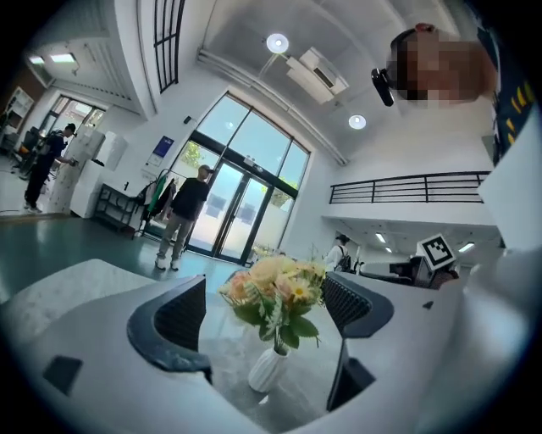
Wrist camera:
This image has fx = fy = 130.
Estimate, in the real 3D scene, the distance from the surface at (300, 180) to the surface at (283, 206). 121.4 centimetres
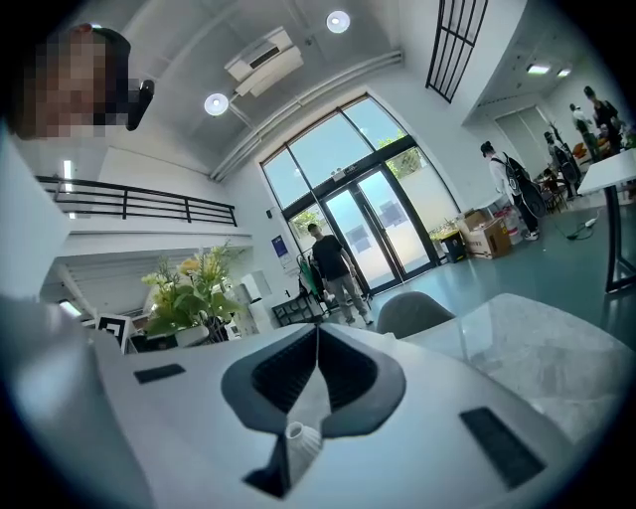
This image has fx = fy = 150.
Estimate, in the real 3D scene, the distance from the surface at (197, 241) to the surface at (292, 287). 221.4 centimetres
